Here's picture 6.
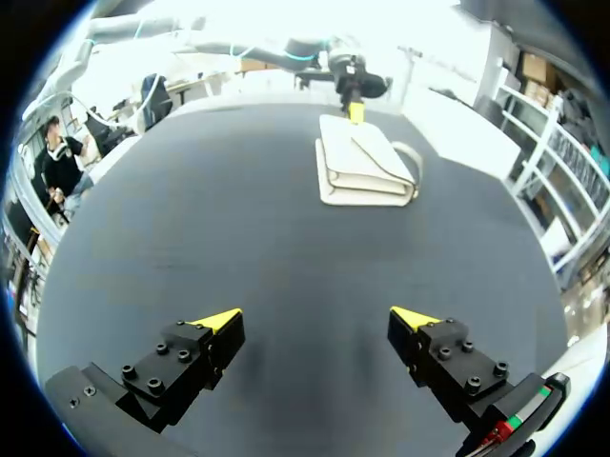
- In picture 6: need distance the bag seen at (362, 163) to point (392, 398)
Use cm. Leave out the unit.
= 28.0
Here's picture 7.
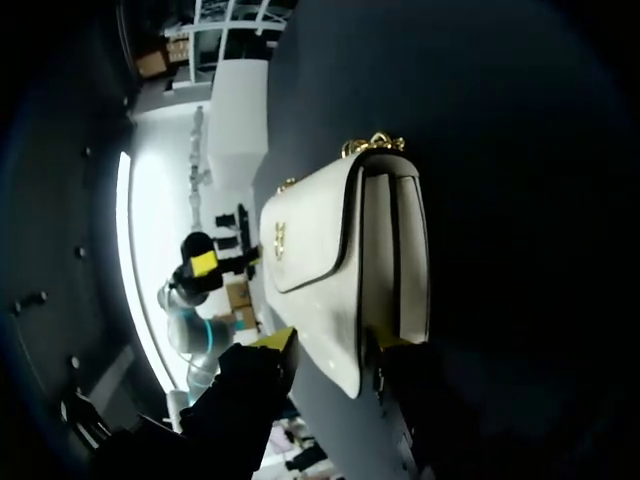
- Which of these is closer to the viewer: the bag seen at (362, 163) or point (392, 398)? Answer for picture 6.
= point (392, 398)
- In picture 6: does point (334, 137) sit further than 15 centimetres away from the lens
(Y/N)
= Y
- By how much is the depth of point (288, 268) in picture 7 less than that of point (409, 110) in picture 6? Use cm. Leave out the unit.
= 44.0
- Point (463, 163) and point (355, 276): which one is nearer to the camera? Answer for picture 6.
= point (355, 276)
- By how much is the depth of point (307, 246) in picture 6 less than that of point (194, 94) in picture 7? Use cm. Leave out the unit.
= 177.5
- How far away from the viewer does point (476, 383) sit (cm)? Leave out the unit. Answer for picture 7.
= 8.2
